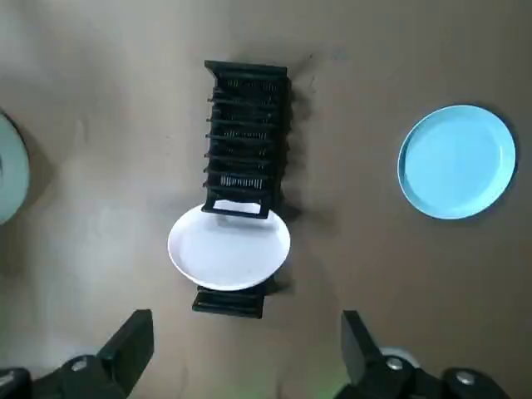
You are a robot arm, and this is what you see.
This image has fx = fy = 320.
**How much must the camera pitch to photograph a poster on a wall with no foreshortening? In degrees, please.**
78

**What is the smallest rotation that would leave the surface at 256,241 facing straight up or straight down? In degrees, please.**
64

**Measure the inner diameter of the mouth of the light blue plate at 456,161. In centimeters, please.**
17

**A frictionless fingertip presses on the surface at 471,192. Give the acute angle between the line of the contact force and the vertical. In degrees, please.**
3

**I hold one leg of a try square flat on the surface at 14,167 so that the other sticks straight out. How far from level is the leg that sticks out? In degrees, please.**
8

